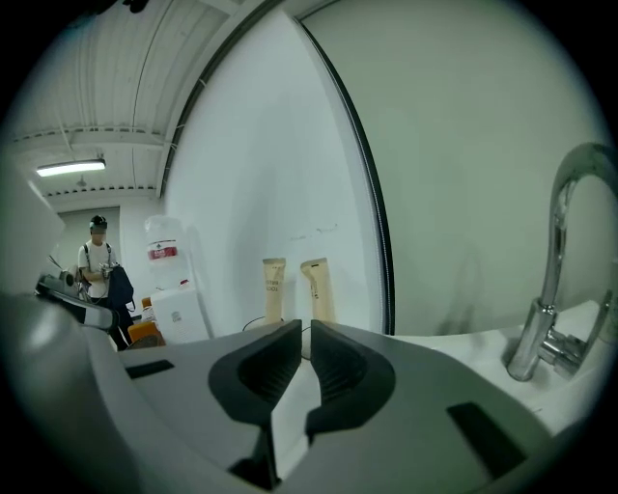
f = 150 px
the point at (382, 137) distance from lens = 29.0 cm
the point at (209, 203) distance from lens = 55.8 cm
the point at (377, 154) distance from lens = 30.7 cm
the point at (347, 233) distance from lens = 23.2 cm
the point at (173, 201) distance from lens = 118.4 cm
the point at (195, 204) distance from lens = 68.1 cm
